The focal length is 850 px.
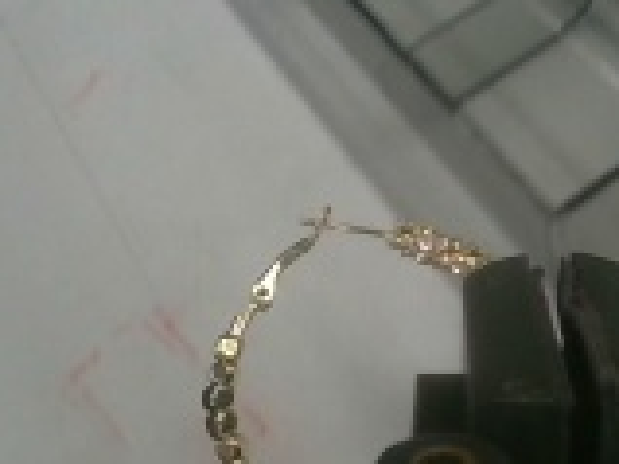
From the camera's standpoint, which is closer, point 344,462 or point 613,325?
point 613,325

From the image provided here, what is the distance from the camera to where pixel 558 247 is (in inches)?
5.44

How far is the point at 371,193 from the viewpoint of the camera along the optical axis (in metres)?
0.197

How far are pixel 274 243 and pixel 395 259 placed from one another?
0.029 meters

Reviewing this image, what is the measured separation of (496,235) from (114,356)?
0.088 meters

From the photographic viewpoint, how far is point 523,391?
77mm

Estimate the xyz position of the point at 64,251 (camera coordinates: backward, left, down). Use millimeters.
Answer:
(-215, 56, 5)

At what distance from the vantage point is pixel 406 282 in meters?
0.182

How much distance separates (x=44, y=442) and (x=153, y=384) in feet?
0.084

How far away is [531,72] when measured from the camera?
0.198 meters

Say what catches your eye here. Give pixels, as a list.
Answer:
- gold beaded hoop earring (239, 399)

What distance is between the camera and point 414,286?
181mm

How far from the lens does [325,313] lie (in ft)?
0.607

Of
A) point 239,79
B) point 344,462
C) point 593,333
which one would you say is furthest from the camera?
point 239,79

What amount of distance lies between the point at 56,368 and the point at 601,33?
14.7 cm

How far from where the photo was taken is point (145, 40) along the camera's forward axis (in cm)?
24.2

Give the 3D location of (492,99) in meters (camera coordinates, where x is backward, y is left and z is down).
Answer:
(-0.197, -0.043, -0.031)

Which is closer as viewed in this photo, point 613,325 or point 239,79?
point 613,325
